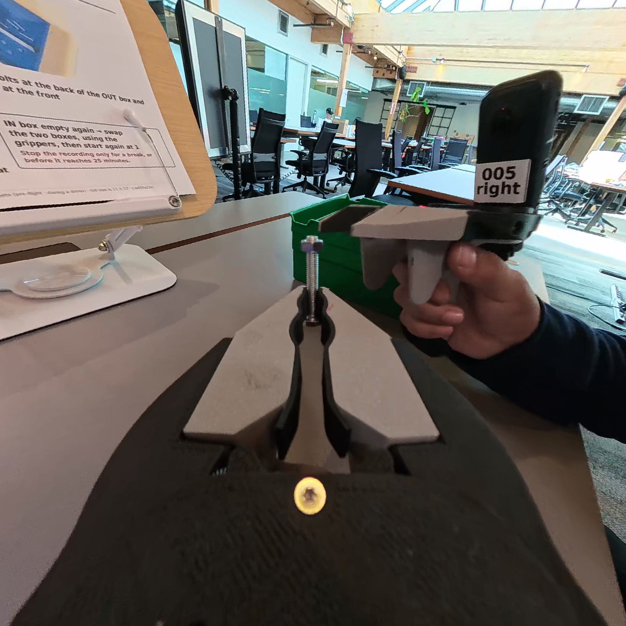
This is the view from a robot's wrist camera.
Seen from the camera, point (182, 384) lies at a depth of 3.0 inches.
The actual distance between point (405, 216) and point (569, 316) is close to 7.8 inches.
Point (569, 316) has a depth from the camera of 8.8 inches.
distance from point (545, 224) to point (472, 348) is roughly 245.4 inches
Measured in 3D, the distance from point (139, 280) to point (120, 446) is 14.0 inches.
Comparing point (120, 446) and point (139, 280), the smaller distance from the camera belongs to point (120, 446).
